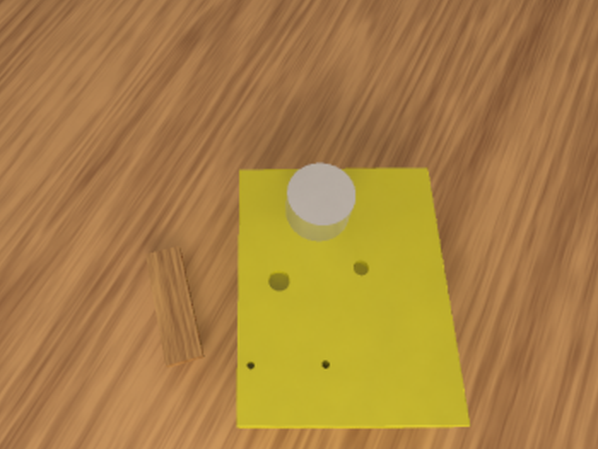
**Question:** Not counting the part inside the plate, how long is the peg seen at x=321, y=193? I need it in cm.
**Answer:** 2.8 cm.

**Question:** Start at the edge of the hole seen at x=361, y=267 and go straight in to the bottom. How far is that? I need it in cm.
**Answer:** 0.6 cm.

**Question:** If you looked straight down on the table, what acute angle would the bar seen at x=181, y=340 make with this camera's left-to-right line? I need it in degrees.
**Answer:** 73 deg.

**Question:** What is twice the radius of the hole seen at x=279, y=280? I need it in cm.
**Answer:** 1.3 cm.

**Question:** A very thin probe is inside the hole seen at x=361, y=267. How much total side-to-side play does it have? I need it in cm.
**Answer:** 1.0 cm.

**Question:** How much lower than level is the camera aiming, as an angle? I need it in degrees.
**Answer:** 69 deg.

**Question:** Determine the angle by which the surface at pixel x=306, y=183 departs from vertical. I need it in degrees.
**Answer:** 90 deg.

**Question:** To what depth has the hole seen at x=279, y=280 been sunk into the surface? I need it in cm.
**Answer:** 0.6 cm.

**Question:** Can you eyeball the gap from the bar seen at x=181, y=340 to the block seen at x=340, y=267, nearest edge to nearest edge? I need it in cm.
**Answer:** 2.5 cm.

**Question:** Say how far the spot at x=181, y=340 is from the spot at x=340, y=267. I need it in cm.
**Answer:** 11.9 cm.

